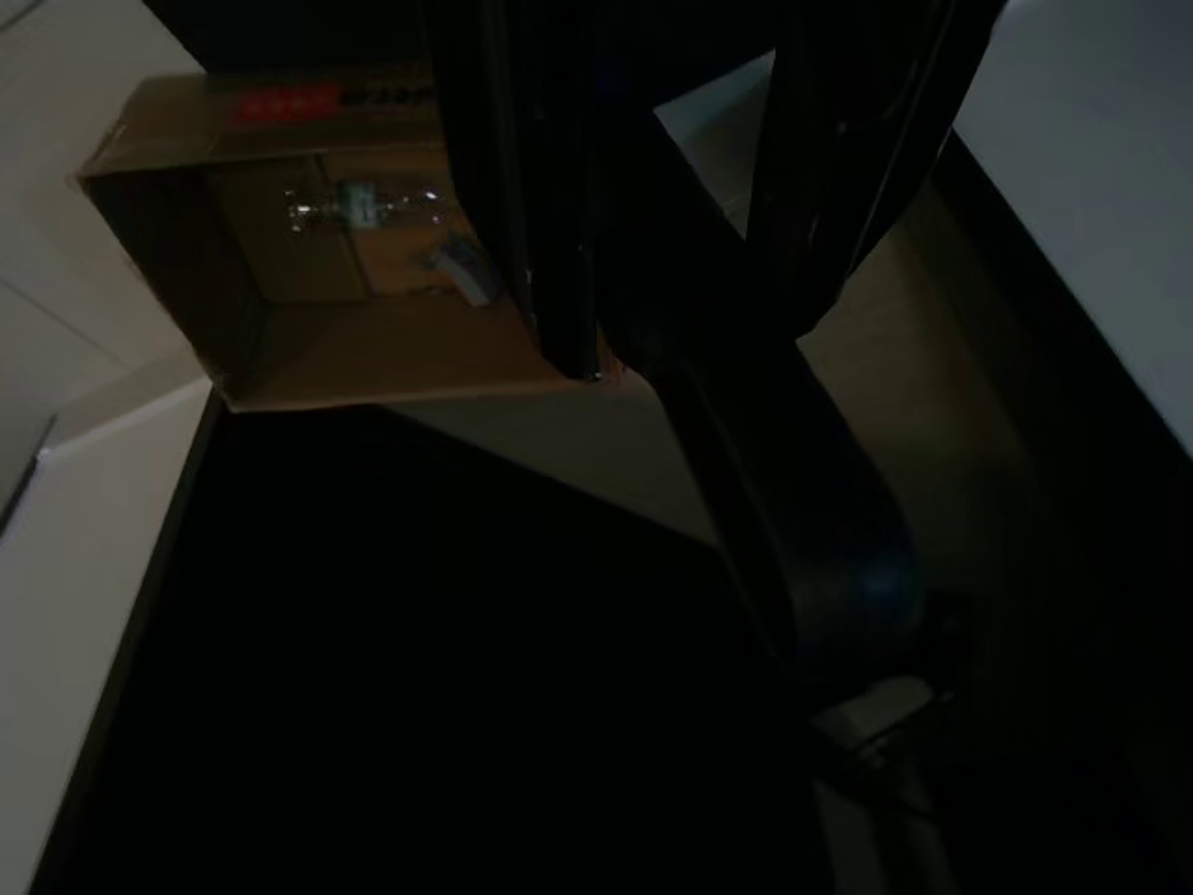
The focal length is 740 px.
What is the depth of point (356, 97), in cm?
61.6
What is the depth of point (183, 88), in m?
0.629
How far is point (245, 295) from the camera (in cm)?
78.7
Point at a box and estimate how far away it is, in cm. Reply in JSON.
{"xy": [295, 321], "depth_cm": 81.8}
